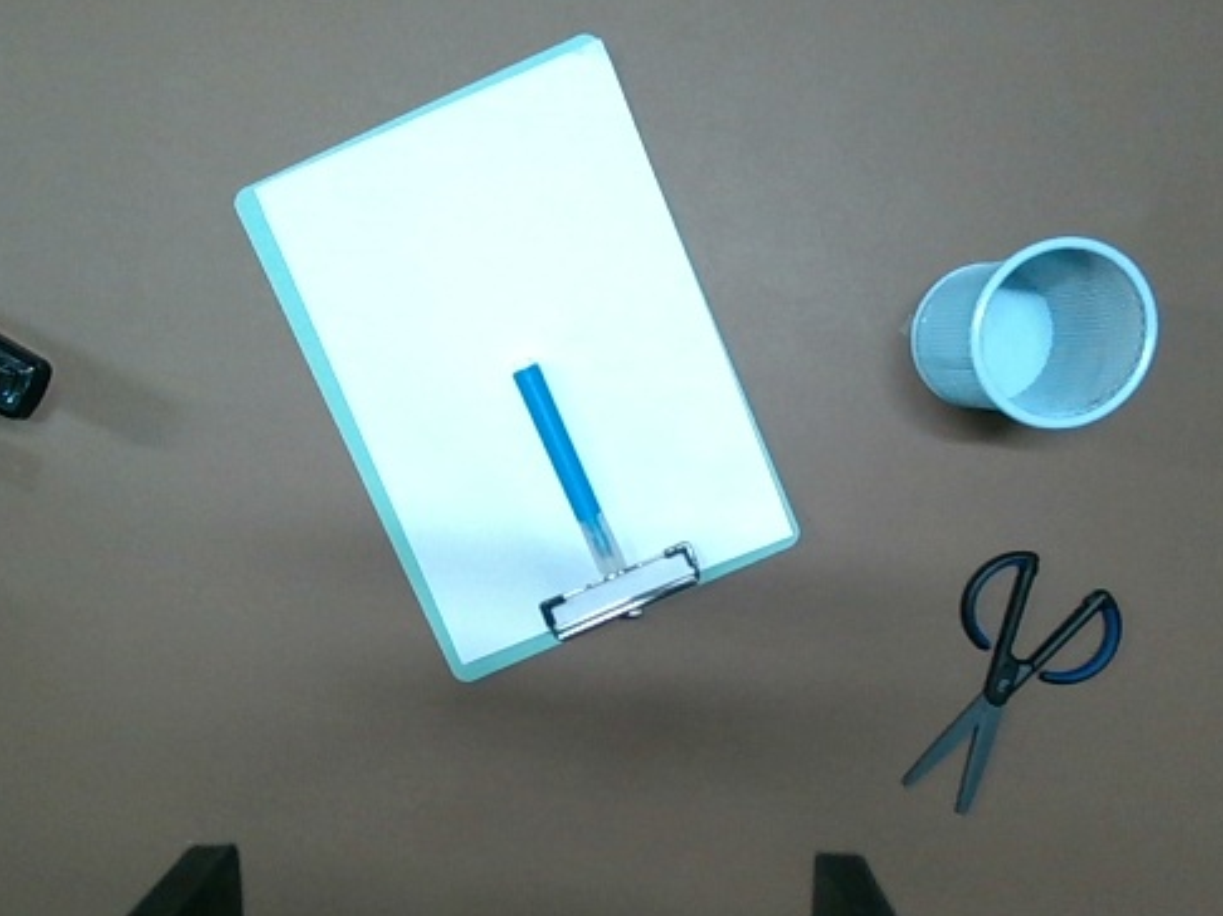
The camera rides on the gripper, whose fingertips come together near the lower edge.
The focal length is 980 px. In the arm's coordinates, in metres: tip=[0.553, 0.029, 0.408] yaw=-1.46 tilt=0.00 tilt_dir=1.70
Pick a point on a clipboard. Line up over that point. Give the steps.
Clipboard: pixel (489, 235)
Going straight down, the gripper lands at: (578, 544)
Offset right in the image: about -0.047 m
Offset up in the image: about 0.175 m
Image right, in the arm's axes = (cos(yaw), sin(yaw)) = (cos(-1.46), sin(-1.46)) = (0.111, -0.994)
Image up, in the arm's axes = (-sin(yaw), cos(yaw)) = (0.994, 0.111)
Move = offset right * image right + offset up * image up = -0.047 * (0.111, -0.994) + 0.175 * (0.994, 0.111) = (0.169, 0.066) m
Target = tip + move = (0.553, 0.029) + (0.169, 0.066) = (0.722, 0.095) m
Distance to move = sqrt(0.169^2 + 0.066^2) = 0.181 m
Lined up before moving (within 0.02 m)? 0.181 >= 0.02, so no
